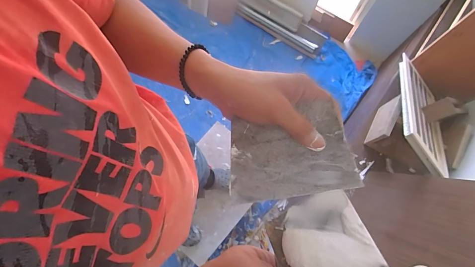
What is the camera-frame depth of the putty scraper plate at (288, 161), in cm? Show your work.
Edges: (230, 184), (364, 184)
True size parallel to the image plane ~ 14.9 cm
Size in pixels = 364 - 230 = 134 px
Focal length ~ 280 px
Depth = focal length * true size / size in pixels = 280 * 14.9 / 134 = 31.1 cm
